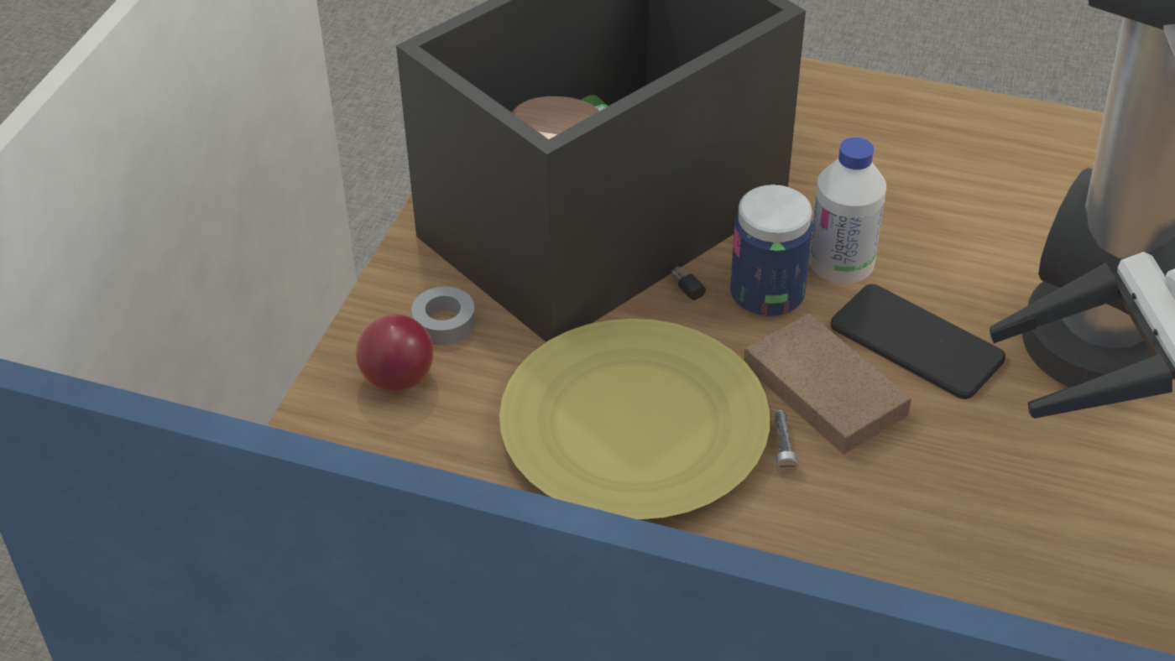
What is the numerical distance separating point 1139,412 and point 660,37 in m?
0.573

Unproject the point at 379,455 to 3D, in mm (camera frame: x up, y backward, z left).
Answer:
(-69, -925, 115)

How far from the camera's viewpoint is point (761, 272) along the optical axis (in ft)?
4.837

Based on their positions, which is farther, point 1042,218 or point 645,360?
point 1042,218

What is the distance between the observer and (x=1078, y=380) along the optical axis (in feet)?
4.716

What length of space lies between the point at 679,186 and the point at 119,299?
0.594m

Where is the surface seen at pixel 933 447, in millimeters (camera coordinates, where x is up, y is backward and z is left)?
(-98, -1405, -290)

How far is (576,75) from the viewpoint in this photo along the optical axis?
1.609 m

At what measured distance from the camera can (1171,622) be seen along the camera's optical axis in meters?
1.278

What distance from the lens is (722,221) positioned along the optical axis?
1570 millimetres

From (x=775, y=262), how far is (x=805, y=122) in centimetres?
30.3

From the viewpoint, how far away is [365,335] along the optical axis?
142.2cm

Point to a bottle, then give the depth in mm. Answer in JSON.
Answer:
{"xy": [848, 215], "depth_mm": 1490}

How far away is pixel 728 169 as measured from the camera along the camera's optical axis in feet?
5.015

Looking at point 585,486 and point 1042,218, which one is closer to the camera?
point 585,486

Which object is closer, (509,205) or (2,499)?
(2,499)

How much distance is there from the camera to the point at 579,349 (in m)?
1.473

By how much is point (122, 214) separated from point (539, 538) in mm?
901

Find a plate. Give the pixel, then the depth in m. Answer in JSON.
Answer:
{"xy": [634, 418], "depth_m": 1.426}
